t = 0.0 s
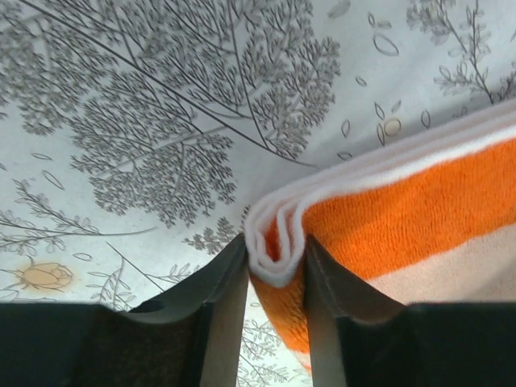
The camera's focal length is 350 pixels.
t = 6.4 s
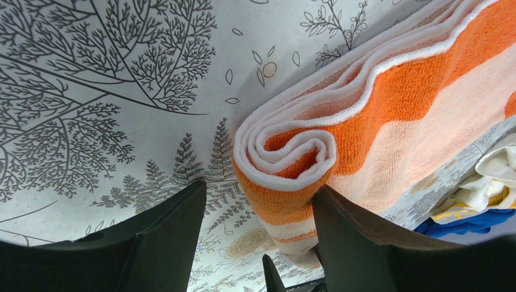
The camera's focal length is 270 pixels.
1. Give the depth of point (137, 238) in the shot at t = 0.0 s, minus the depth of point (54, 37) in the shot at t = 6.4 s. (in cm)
7.6
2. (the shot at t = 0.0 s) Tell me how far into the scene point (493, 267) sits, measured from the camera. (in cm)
16.1
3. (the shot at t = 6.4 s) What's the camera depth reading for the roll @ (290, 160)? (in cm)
12.1
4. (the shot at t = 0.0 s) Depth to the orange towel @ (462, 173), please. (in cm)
12.8
